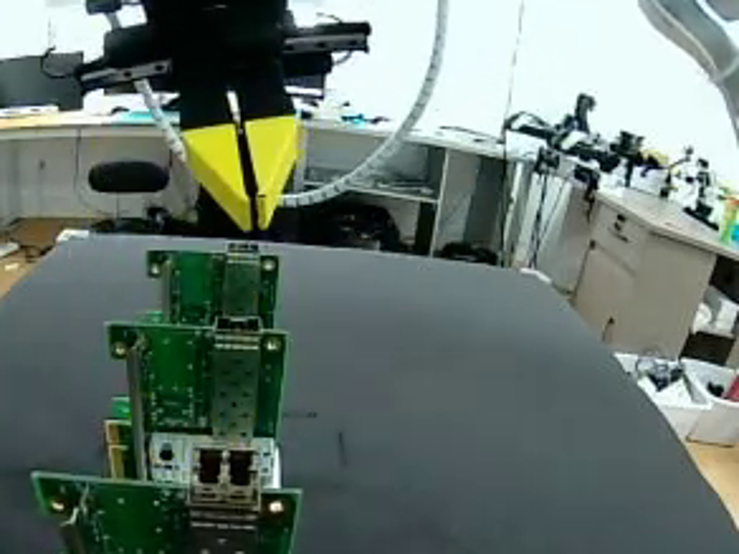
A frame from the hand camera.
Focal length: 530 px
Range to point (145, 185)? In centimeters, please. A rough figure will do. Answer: 204 centimeters
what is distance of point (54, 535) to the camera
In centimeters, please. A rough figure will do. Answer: 23 centimeters
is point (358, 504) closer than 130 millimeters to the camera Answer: no
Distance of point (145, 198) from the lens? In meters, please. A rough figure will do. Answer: 2.75 meters
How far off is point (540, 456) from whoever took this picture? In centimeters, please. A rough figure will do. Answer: 38 centimeters
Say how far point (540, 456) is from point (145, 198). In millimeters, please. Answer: 2787 millimeters
